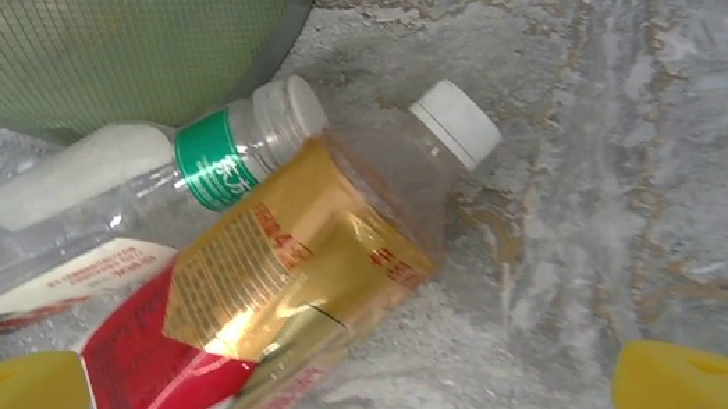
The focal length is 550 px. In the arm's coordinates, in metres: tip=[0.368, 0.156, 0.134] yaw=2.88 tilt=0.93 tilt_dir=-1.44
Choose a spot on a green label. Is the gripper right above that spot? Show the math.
Green label: at (217, 174)
Spot straight below the gripper: (501, 378)
Error right in the image ~ -0.093 m
Error up in the image ~ 0.080 m
Image right, in the arm's axes = (cos(yaw), sin(yaw)) = (cos(2.88), sin(2.88)) = (-0.966, 0.259)
Image up, in the arm's axes = (-sin(yaw), cos(yaw)) = (-0.259, -0.966)
Move = error right * image right + error up * image up = -0.093 * (-0.966, 0.259) + 0.080 * (-0.259, -0.966) = (0.069, -0.101) m
Goal = tip + move = (0.368, 0.156) + (0.069, -0.101) = (0.437, 0.055) m
Length of the move = sqrt(0.069**2 + (-0.101)**2) = 0.122 m
Lined up (within 0.02 m)? 0.122 >= 0.02, so no
